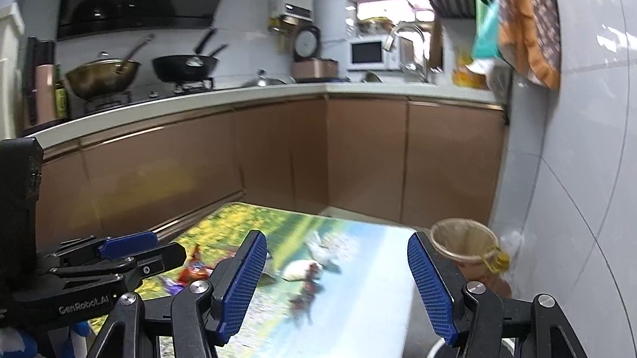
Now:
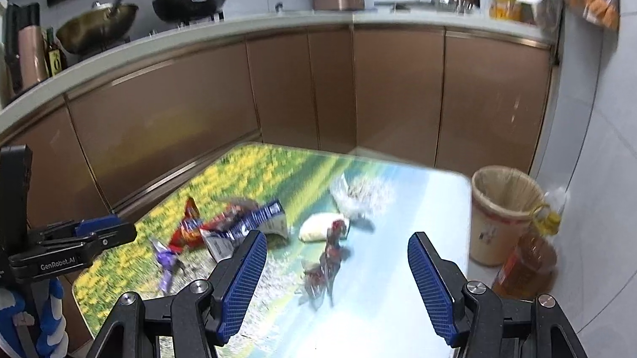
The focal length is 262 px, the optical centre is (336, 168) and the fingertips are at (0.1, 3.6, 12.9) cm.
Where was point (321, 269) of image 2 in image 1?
[301, 298]
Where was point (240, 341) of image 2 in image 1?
[241, 348]
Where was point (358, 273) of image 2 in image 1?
[330, 304]
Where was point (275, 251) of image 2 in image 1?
[265, 287]
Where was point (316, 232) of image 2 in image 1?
[296, 274]
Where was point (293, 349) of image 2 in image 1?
[284, 354]
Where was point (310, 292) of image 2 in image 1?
[294, 314]
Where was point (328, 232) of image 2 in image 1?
[306, 273]
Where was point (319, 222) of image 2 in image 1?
[298, 266]
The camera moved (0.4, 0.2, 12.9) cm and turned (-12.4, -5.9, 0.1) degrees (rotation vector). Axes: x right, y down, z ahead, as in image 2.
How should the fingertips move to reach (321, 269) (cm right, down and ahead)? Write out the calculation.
Same point in image 1: (301, 298)
Lens distortion: too large to triangulate
Depth ~ 31.3 cm
Right of the camera ~ -1.9 cm
Down from the camera ~ 12.9 cm
Offset = (right, down, depth) - fingertips = (-1.9, 12.9, 31.3) - (0.1, 3.6, 12.9) = (-2.0, 9.3, 18.4) cm
Between the fingers? no
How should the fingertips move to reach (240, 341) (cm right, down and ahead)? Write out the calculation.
Same point in image 1: (241, 348)
Lens distortion: too large to triangulate
Depth ~ 23.5 cm
Right of the camera ~ -11.0 cm
Down from the camera ~ 19.8 cm
Offset = (right, down, depth) - fingertips = (-11.0, 19.8, 23.5) - (0.1, 3.6, 12.9) = (-11.1, 16.2, 10.6) cm
Between the fingers? no
